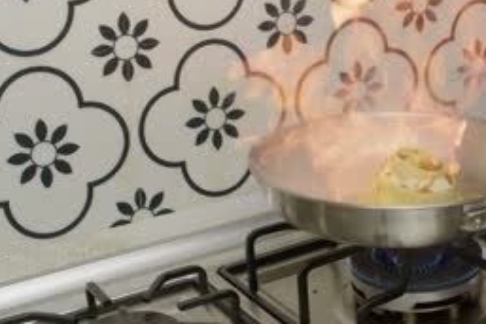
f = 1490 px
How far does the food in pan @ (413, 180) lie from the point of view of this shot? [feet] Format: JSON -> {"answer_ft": 4.3}
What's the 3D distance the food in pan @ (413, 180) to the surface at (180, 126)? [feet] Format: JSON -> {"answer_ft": 0.8}
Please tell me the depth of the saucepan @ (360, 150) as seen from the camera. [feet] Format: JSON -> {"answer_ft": 4.6}
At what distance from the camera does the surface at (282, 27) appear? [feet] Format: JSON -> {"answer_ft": 4.7}
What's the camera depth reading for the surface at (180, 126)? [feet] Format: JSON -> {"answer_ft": 4.5}
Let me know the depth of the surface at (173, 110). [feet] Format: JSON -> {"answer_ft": 4.5}
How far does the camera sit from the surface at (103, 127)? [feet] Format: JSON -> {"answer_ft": 4.4}
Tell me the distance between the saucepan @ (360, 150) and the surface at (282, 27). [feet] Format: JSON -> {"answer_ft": 0.5}
